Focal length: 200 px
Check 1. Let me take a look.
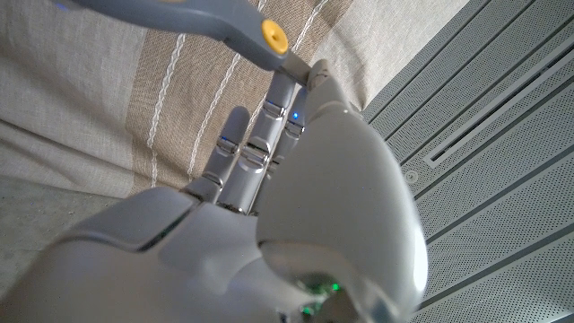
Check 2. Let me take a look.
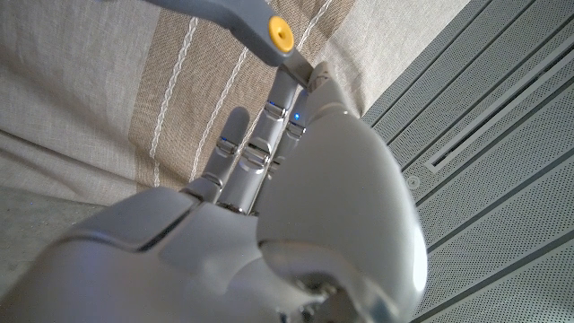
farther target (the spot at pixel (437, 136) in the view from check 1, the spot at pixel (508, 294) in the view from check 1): the spot at pixel (437, 136) in the view from check 1
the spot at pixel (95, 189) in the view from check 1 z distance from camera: 536 mm
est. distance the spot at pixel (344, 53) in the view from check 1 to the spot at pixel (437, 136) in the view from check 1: 910 mm
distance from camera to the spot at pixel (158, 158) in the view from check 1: 549 mm
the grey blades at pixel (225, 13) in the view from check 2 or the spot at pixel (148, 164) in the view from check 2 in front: the grey blades at pixel (225, 13) in the view from check 2
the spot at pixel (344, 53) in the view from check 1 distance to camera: 518 mm
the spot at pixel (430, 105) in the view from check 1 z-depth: 1172 mm
